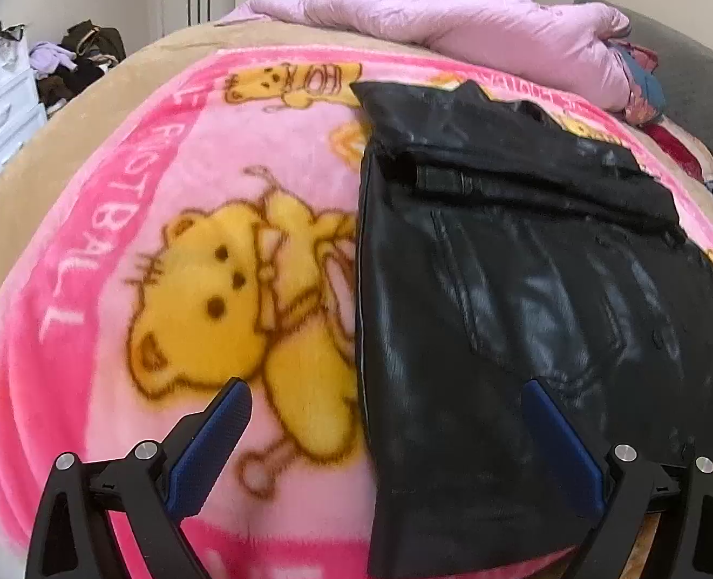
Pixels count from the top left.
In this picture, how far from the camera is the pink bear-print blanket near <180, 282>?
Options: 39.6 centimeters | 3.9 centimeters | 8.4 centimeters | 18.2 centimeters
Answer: 18.2 centimeters
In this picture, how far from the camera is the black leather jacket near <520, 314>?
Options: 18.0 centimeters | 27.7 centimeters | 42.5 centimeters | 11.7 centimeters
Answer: 18.0 centimeters
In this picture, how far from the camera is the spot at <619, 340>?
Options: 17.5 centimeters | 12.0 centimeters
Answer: 17.5 centimeters
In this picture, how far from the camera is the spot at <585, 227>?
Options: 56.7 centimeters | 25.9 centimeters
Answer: 25.9 centimeters
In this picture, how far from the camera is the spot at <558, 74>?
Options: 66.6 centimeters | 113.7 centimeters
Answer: 66.6 centimeters
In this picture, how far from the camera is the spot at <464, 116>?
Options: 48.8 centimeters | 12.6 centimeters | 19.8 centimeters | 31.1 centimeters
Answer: 31.1 centimeters
